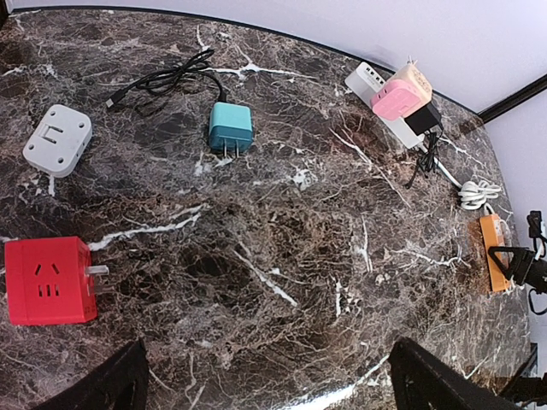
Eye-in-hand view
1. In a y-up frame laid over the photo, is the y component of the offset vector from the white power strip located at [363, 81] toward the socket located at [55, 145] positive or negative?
Negative
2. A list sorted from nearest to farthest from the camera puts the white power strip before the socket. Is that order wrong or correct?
Wrong
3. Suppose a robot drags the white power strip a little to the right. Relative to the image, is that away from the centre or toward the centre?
Away from the centre
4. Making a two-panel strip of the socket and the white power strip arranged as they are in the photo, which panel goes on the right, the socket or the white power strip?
The white power strip
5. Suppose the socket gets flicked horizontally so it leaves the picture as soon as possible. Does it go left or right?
Left
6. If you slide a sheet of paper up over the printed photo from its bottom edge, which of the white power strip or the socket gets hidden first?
The socket
